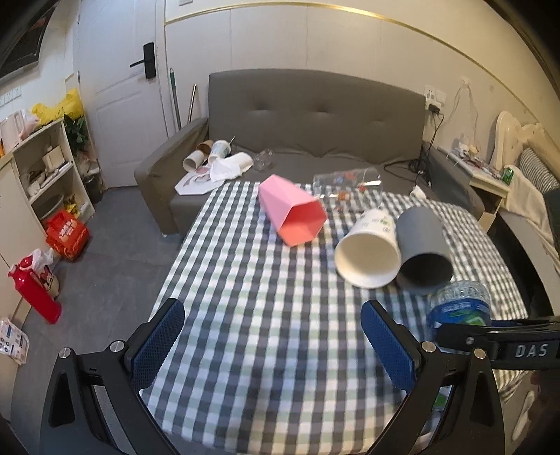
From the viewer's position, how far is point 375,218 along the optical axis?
0.23 meters

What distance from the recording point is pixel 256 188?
37.7 centimetres

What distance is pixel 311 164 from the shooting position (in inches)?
36.37

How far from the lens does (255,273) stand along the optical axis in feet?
0.79

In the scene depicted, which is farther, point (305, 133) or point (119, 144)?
point (119, 144)

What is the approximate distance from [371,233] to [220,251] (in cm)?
17.7

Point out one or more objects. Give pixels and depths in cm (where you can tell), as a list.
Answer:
- pink cup (294, 214)
- grey sofa (315, 116): 90.4 cm
- clear glass (347, 182)
- table (263, 298): 21.7 cm
- nightstand (490, 182)
- shelf (42, 165)

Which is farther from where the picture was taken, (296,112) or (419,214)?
(296,112)

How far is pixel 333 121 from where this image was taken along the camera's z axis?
35.61 inches

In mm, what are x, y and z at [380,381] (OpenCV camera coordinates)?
(99, 129, 146)

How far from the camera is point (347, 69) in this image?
2.609ft

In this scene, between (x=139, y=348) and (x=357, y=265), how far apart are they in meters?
0.22

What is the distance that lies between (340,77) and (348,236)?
99.5cm

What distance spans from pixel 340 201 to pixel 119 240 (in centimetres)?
123.1

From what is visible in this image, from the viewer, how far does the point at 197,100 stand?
0.99 meters

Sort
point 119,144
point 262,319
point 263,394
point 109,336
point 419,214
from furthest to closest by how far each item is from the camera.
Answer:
point 119,144
point 109,336
point 419,214
point 262,319
point 263,394

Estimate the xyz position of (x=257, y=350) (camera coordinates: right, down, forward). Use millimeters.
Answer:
(-13, 100, 176)

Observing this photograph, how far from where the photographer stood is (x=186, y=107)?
1019 mm
